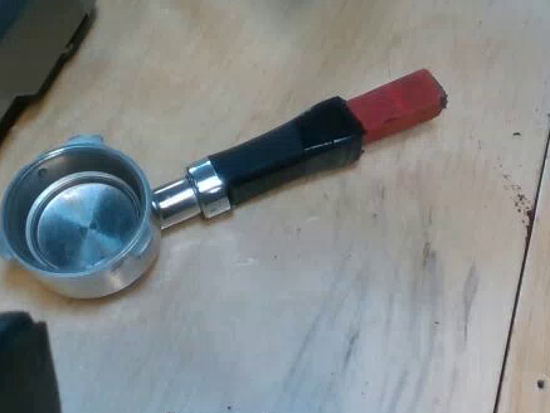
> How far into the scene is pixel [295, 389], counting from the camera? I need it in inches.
I'd say 12.5in.
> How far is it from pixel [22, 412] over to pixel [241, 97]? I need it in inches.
They're about 12.0in apart.
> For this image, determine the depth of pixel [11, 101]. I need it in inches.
Roughly 14.2in from the viewpoint.
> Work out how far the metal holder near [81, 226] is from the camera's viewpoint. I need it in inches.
Somewhere near 13.2in.
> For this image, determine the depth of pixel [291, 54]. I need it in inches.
I'd estimate 16.1in.
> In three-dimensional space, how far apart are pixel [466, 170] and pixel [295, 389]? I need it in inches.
I'd say 5.4in.
